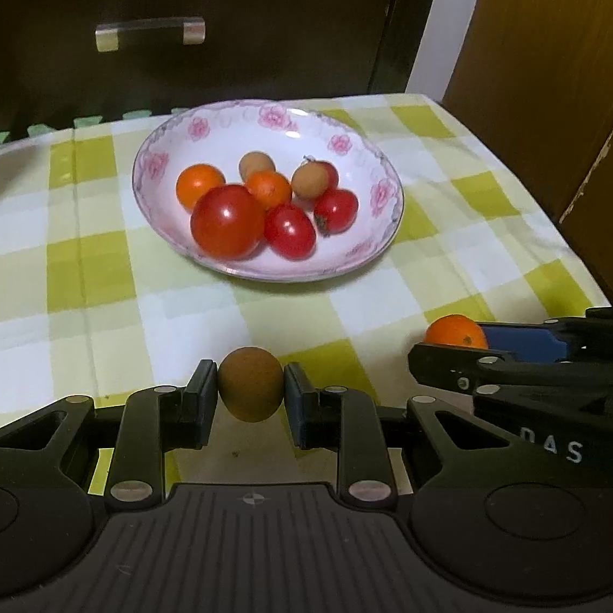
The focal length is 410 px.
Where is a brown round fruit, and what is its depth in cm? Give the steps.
Position in the image: (255, 162)
Endpoints: (239, 169), (271, 158)
Span in pixels = sqrt((271 - 239)^2 + (169 - 158)^2) = 34 px
Real span: about 2.3 cm
Depth = focal length * real span / span in pixels = 410 * 2.3 / 34 = 27.7 cm
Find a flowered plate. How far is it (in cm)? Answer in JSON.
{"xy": [216, 133], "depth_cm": 29.9}
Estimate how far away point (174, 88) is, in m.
0.33
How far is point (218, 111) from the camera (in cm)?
29.7
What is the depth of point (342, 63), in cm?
34.7
